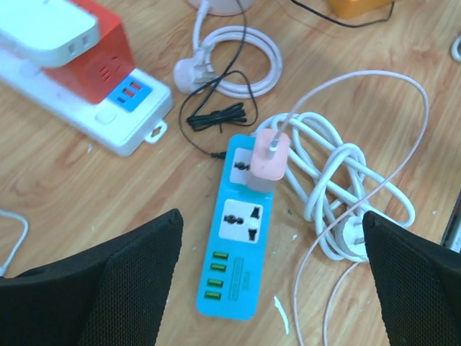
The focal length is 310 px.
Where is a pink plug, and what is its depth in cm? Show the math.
Location: (269, 158)
Endpoints: (251, 157), (286, 165)
Apparent span = sqrt((286 - 251)^2 + (165 - 157)^2) = 36 px
Actual span: about 2.8 cm
Distance = focal length * actual span / apparent span = 310 * 2.8 / 36 = 24.1 cm
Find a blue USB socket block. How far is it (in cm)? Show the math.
Location: (229, 285)
Endpoints: (212, 223), (267, 232)
Apparent span = sqrt((267 - 212)^2 + (232 - 223)^2) = 56 px
Actual span: about 4.8 cm
Distance = focal length * actual span / apparent span = 310 * 4.8 / 56 = 26.6 cm
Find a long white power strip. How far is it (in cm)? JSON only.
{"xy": [119, 127], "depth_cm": 28.3}
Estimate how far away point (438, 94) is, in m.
0.409
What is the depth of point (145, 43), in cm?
35.5
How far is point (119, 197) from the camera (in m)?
0.291
